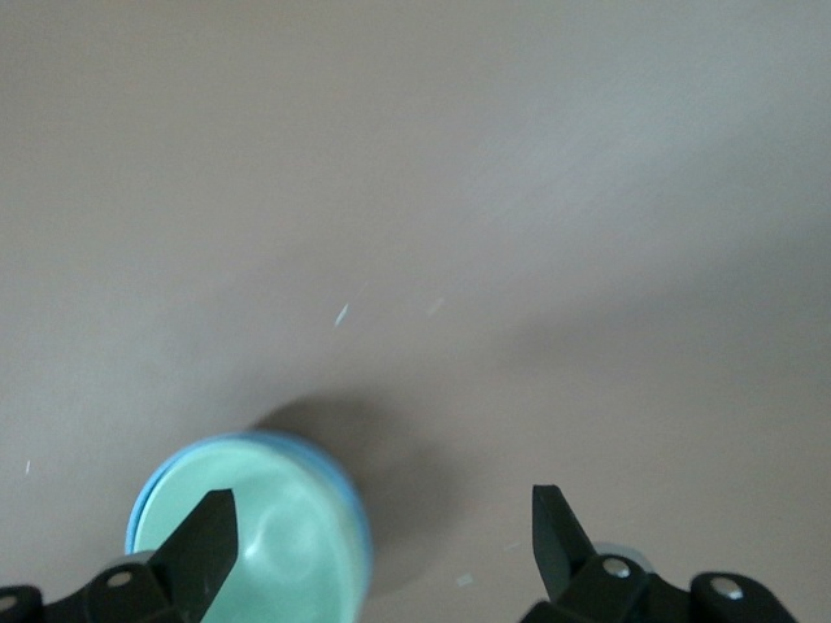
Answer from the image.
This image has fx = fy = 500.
Question: How far forward must the end effector still travel before its fingertips draw even with the blue bowl near column 347, row 509?
Answer: 107 mm.

Question: Is the tool tip left of the blue bowl near column 347, row 509? Answer yes or no.
Answer: No.

Question: In the wrist cam, what up/down offset separates the end effector's pointing axis from the blue bowl near column 347, row 509?
Answer: Down by 61 mm.

